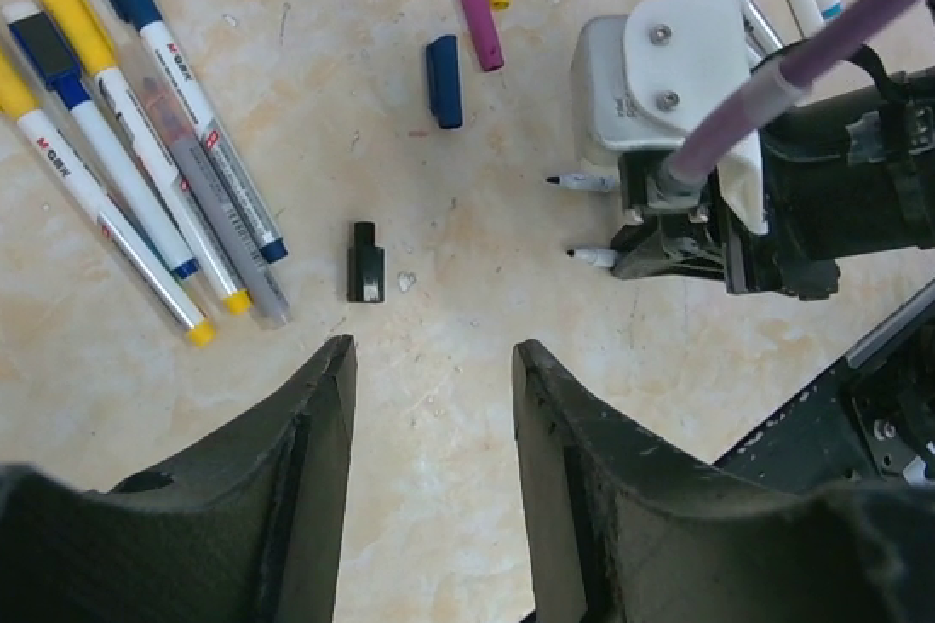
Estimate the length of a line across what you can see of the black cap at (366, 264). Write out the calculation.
Real size ≈ 3.3 cm
Endpoints: (365, 302), (368, 222)
Size in the image = √((368 − 365)² + (302 − 222)²) = 80 px
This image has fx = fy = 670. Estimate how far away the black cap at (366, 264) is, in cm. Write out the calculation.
Distance from the camera = focal length × real size ÷ size in the image = 670 × 3.3 ÷ 80 = 27.6 cm
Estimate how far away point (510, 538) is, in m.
0.30
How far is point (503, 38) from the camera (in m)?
0.33
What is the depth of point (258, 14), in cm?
27.4
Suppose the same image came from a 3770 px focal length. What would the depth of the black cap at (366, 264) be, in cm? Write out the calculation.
Distance from the camera = focal length × real size ÷ size in the image = 3770 × 3.3 ÷ 80 = 155.5 cm
